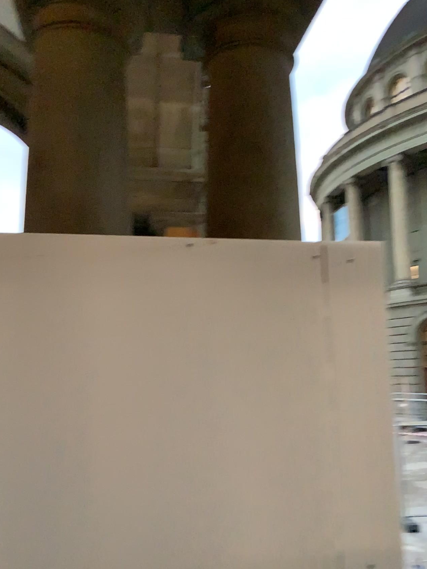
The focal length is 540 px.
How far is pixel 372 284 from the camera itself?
177 cm

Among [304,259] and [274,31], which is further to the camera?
[274,31]

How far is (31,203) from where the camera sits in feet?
5.98

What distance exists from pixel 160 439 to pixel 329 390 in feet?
1.81

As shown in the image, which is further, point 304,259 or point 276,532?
point 304,259

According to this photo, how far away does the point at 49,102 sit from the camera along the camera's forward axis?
6.15 ft

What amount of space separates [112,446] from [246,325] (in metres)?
0.54

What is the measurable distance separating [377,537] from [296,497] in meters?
0.29

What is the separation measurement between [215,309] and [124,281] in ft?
0.97

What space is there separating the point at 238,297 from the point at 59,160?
0.77m

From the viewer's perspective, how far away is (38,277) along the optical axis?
1608mm

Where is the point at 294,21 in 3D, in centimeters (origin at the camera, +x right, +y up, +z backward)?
(31, 102, -208)

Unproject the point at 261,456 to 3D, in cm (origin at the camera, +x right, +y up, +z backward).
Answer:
(15, -52, -163)

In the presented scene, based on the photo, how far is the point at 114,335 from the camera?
1617 millimetres

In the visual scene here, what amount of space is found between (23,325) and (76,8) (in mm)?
1162

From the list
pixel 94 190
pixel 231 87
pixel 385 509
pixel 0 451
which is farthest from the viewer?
pixel 231 87

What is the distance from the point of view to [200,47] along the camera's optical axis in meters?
2.21

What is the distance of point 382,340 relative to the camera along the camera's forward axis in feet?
5.79

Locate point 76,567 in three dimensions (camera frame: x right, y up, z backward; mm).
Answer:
(-380, -788, -1492)

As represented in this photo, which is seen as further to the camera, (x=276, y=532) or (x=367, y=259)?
(x=367, y=259)

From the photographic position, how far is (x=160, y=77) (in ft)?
16.0

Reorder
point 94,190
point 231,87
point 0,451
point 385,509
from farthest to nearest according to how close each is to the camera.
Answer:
point 231,87
point 94,190
point 385,509
point 0,451

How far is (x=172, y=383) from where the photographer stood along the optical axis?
1.62 m
